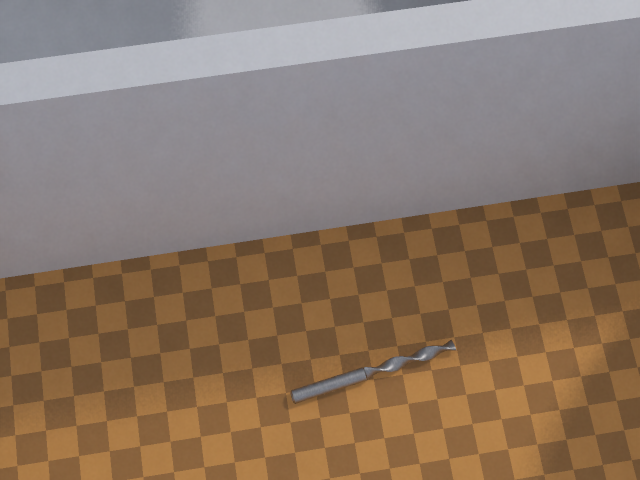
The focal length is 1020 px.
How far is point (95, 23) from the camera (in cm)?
36.8
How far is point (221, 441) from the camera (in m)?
0.325
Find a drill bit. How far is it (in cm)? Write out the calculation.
Location: (365, 373)
Endpoints: (292, 397), (453, 345)
Apparent size = √((453 - 292)² + (397 - 345)²) = 169 px
Actual size ≈ 5.5 cm
Distance = focal length · actual size / apparent size = 1020 · 5.5 / 169 = 33.2 cm
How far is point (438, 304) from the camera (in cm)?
34.1
